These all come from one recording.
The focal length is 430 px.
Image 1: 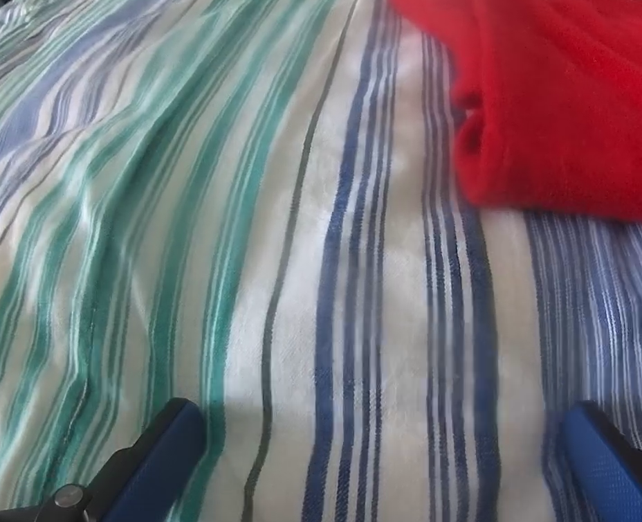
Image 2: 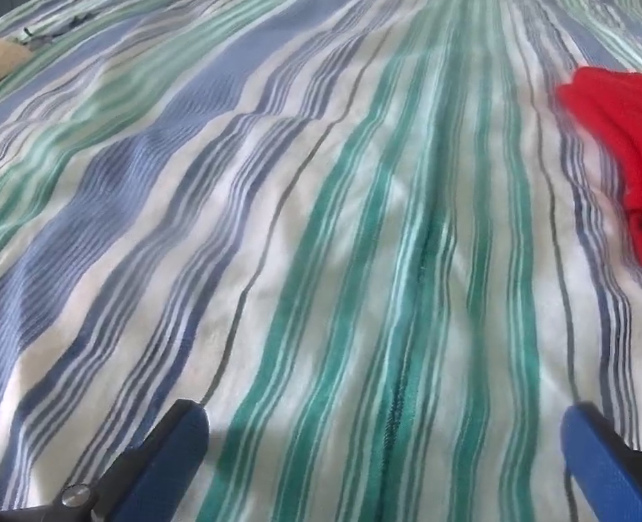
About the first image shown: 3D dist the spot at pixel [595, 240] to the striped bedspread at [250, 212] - 10 centimeters
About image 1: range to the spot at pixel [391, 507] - 7 centimeters
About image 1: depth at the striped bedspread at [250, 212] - 13 centimeters
